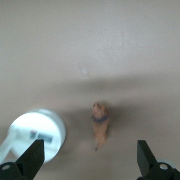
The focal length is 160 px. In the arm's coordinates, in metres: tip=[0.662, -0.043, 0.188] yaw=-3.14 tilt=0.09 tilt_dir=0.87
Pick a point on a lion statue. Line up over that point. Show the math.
Lion statue: at (100, 123)
Spot straight below the gripper: (100, 104)
Offset right in the image ≈ 0.000 m
Offset up in the image ≈ -0.036 m
Image right, in the arm's axes = (cos(yaw), sin(yaw)) = (cos(-3.14), sin(-3.14)) = (-1.000, -0.002)
Image up, in the arm's axes = (-sin(yaw), cos(yaw)) = (0.002, -1.000)
Move = offset right × image right + offset up × image up = 0.000 × (-1.000, -0.002) + (-0.036) × (0.002, -1.000) = (0.000, 0.036) m
Goal = tip + move = (0.662, -0.043) + (0.000, 0.036) = (0.662, -0.007) m
Distance to move = √(0.000² + 0.036²) = 0.036 m
Already lined up (within 0.02 m)? 0.036 ≥ 0.02, so no
